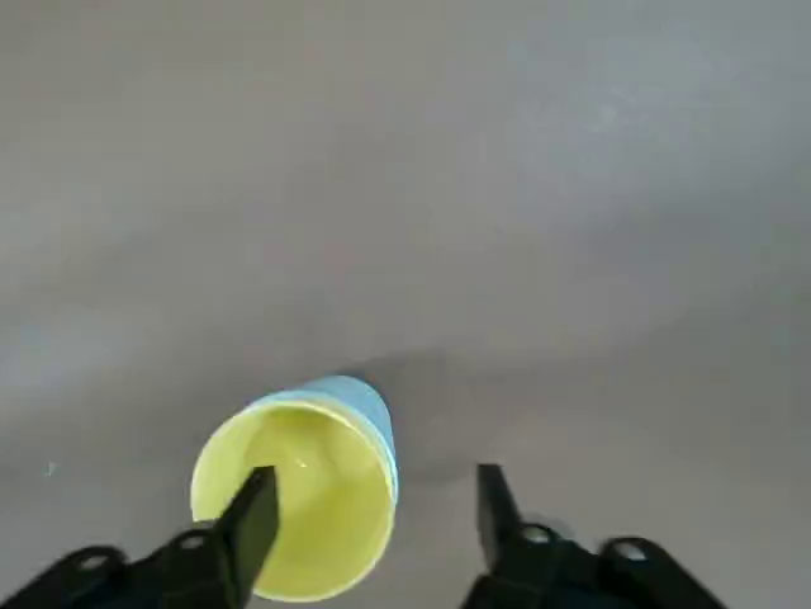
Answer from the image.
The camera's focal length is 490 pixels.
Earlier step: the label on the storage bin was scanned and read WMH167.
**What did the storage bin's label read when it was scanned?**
It read WMH167.

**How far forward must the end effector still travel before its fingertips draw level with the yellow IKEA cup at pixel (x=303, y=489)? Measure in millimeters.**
approx. 64 mm

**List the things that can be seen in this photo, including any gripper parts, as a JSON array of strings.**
["cup with a yellow inside and a light blue outside", "two black gripper fingers", "greyish-brown surface"]

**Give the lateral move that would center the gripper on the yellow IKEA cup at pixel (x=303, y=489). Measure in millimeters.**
39 mm to the left

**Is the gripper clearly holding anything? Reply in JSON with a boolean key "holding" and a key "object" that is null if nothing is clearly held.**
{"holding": false, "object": null}

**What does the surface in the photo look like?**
It is a plain, smooth, greyish-brown surface with soft shadows and faint patches of light.

